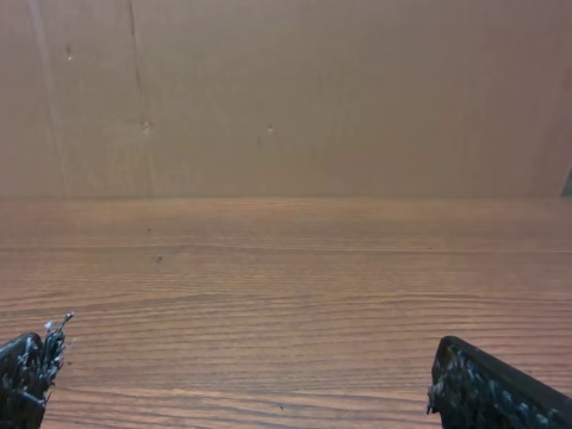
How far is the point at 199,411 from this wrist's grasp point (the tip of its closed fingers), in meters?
0.220

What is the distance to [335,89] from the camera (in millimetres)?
570

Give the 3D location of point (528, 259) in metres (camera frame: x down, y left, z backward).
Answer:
(0.052, -0.281, -0.480)

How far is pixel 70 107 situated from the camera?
0.557m

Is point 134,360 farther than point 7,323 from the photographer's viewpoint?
No

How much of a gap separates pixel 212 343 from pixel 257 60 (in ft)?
1.294

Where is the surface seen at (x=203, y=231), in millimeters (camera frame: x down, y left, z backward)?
(23, 114, -521)

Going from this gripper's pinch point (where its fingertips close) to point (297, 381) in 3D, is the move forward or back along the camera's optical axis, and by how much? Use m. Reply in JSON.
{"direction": "forward", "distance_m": 0.212}

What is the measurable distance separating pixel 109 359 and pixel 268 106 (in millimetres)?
404

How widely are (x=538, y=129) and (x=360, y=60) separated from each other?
289 millimetres

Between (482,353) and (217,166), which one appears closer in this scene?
(482,353)

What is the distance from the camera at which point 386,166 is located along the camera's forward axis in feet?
2.045

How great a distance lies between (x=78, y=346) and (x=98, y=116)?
37.4 cm

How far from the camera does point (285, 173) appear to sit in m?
0.619

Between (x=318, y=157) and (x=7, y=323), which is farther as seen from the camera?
(x=318, y=157)

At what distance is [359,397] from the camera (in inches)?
11.67

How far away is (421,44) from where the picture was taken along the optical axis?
1.807 feet

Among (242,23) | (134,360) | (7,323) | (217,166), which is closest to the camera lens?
(134,360)

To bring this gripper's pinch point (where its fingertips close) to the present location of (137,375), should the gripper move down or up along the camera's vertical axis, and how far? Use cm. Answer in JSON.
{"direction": "down", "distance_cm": 9.7}

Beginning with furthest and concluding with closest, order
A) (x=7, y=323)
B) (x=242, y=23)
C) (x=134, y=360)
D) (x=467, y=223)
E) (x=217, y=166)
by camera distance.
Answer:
(x=217, y=166)
(x=467, y=223)
(x=242, y=23)
(x=7, y=323)
(x=134, y=360)

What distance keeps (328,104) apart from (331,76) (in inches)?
1.52

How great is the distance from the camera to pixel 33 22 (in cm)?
50.6

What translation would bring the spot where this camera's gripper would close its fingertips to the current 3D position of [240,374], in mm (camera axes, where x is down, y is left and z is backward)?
(95, 28, -215)

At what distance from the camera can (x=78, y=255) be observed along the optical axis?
0.456 metres

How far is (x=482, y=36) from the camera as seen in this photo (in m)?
0.551

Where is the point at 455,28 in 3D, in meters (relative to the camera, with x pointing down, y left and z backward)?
(-0.253, -0.228, -0.544)

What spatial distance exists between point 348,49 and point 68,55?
40.1cm
